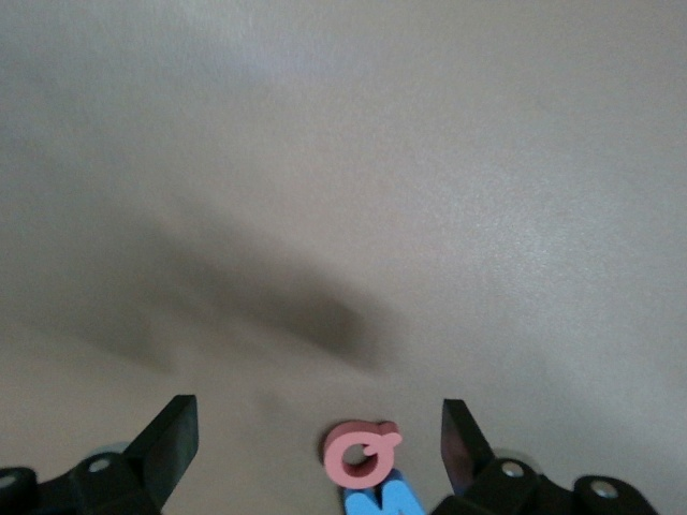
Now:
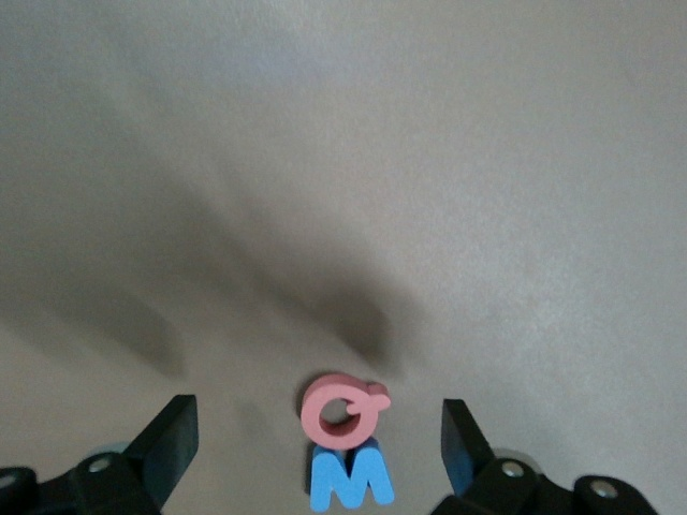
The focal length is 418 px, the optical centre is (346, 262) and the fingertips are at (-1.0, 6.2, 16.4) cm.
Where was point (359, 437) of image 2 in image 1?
[381, 473]
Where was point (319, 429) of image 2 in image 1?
[344, 474]
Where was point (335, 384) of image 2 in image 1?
[349, 433]
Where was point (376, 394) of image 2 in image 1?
[387, 433]
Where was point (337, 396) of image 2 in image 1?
[353, 442]
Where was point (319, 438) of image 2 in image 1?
[346, 481]
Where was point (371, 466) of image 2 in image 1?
[400, 495]
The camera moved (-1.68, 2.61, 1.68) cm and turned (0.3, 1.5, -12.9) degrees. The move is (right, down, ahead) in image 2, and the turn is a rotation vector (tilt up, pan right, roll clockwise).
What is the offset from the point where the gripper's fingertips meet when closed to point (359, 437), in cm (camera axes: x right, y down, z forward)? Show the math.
In image 1: (381, 473)
Lens distortion: small
With the camera's turn undone = (381, 473) rotated by (-0.3, -1.5, 12.9) degrees = (322, 477)
Shift in y = 477 - 437 = 40 px
Pixels from centre = 477 - 262 = 215 px
Depth = (focal length * move down - pixels from centre * move ahead) / shift = (418 * 2.61 - 215 * 1.68) / 40 = (1090.98 - 361.2) / 40 = 729.78 / 40 = 18.2 cm
Right of the camera = (x - centre x) * depth / focal length = (359 - 346) * 18.2 / 418 = 0.6 cm
Down from the camera = (y - centre y) * depth / focal length = (437 - 262) * 18.2 / 418 = 7.6 cm
From the fingertips = (right, down, depth) - fingertips = (0.6, 7.6, 18.2) - (-1.0, 6.2, 16.4) = (1.6, 1.4, 1.8) cm
Between the fingers? no
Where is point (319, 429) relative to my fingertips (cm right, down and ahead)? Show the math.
In image 1: (344, 474)
Lens distortion: small
With the camera's turn undone = (344, 474) rotated by (-0.3, -1.5, 12.9) degrees = (285, 470)
Shift in y = 470 - 429 = 41 px
Pixels from centre = 470 - 262 = 208 px
Depth = (focal length * move down - pixels from centre * move ahead) / shift = (418 * 2.61 - 208 * 1.68) / 41 = (1090.98 - 349.44) / 41 = 741.54 / 41 = 18.1 cm
Right of the camera = (x - centre x) * depth / focal length = (319 - 346) * 18.1 / 418 = -1.2 cm
Down from the camera = (y - centre y) * depth / focal length = (429 - 262) * 18.1 / 418 = 7.2 cm
From the fingertips = (right, down, depth) - fingertips = (-1.2, 7.2, 18.1) - (-1.0, 6.2, 16.4) = (-0.2, 1.0, 1.7) cm
Between the fingers? no
